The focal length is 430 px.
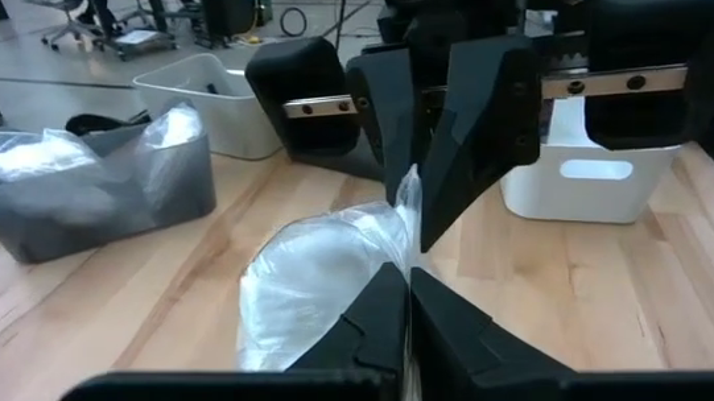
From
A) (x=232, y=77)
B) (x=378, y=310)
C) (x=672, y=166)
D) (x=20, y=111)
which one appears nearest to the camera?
(x=378, y=310)

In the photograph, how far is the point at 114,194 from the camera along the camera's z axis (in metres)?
0.380

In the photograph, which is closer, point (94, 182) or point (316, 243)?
point (316, 243)

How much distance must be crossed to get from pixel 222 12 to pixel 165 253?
13.007ft

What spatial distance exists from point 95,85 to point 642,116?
387.8cm

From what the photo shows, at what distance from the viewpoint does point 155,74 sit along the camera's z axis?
1.848 ft

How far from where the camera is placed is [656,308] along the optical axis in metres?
0.305

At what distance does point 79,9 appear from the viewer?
399.4cm

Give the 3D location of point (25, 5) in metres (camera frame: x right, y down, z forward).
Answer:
(-3.382, -1.987, 4.415)

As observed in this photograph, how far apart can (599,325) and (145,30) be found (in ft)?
15.162

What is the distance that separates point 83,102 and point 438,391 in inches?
140.12

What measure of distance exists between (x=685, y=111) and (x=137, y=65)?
4.183 metres

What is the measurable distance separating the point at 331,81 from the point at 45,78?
13.700 feet

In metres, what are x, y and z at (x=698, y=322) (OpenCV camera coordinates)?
(0.241, 0.086, 0.292)

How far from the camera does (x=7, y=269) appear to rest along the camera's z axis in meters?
0.370

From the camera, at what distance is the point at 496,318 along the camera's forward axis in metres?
0.304

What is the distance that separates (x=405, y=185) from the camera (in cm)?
13.9

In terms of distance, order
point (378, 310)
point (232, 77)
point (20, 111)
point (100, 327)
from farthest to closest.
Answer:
point (20, 111)
point (232, 77)
point (100, 327)
point (378, 310)

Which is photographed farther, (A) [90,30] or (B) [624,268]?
(A) [90,30]

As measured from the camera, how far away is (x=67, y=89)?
323.3 cm

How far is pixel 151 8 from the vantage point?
4074 millimetres

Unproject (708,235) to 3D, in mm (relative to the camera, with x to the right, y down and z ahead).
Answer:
(313, 31, 371)

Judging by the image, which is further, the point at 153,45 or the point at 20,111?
the point at 153,45
